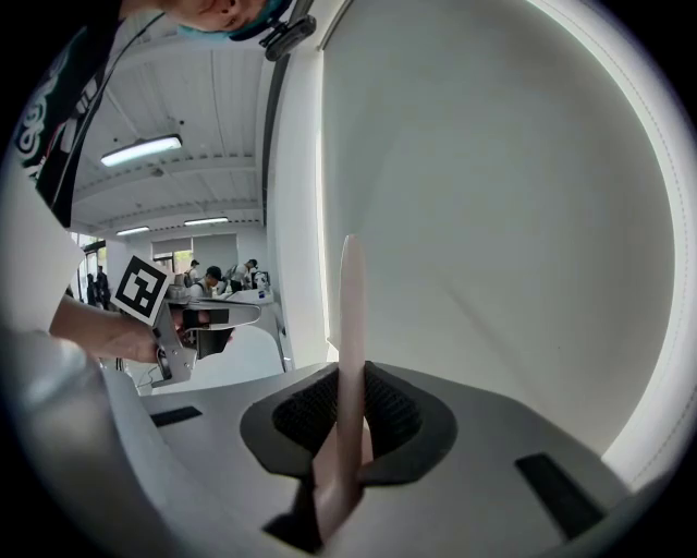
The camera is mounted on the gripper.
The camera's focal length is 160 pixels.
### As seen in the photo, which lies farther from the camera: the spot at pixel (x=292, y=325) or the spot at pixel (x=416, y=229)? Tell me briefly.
The spot at pixel (x=292, y=325), by depth.

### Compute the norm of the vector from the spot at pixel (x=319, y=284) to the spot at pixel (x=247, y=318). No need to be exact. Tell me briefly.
Looks like 45 centimeters.

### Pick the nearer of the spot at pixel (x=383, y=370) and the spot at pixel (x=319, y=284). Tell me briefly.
The spot at pixel (x=383, y=370) is closer to the camera.

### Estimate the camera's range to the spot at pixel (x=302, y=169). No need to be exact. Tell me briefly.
I'd estimate 61 centimeters.

